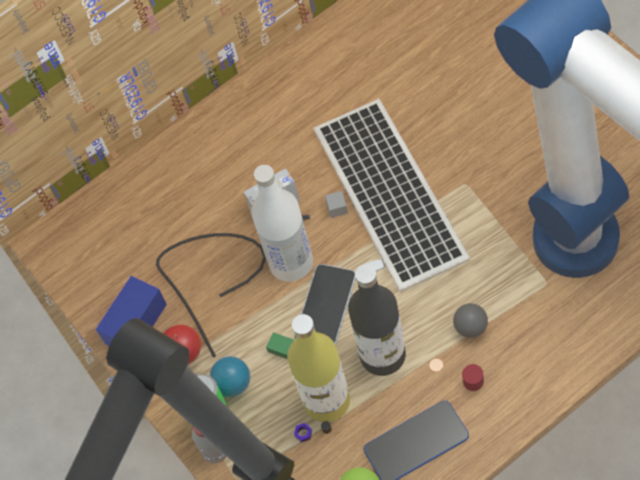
**What is the depth value of the ball at (470, 320), in cm?**
235 cm

**What is the depth value of pixel (333, 128), in cm?**
259 cm

**What is the depth value of the phone at (416, 442), in cm?**
232 cm

**What is the depth value of the bottle at (376, 324), in cm?**
221 cm

